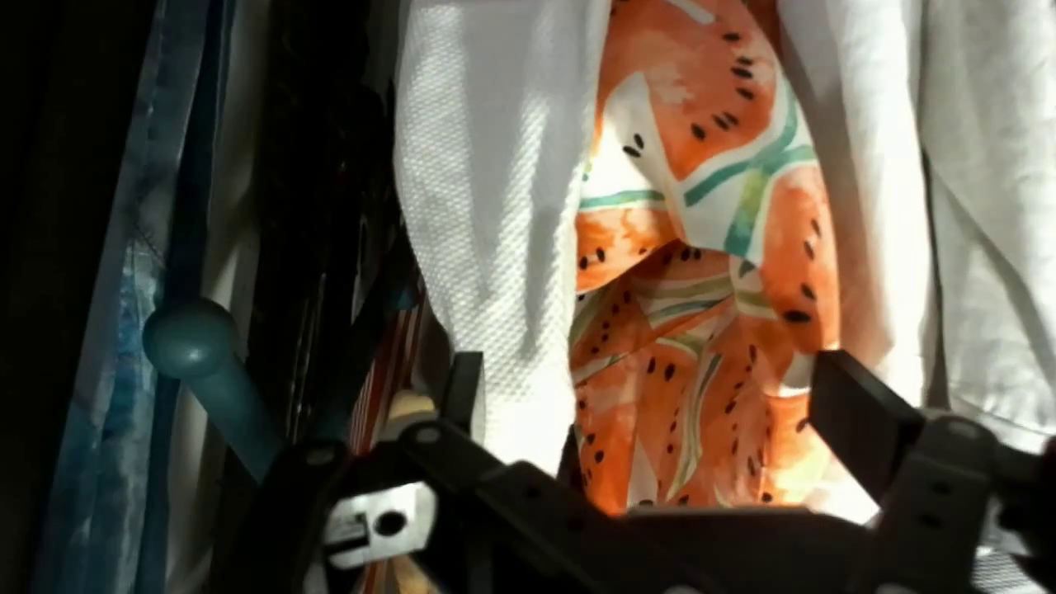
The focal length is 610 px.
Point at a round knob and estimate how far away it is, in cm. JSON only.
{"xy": [188, 331], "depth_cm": 19.7}
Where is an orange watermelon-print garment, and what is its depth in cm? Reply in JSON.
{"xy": [705, 322], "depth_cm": 27.3}
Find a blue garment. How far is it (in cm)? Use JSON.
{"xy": [101, 555], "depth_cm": 21.4}
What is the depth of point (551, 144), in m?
0.173
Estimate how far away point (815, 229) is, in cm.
16.1
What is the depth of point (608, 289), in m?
0.303
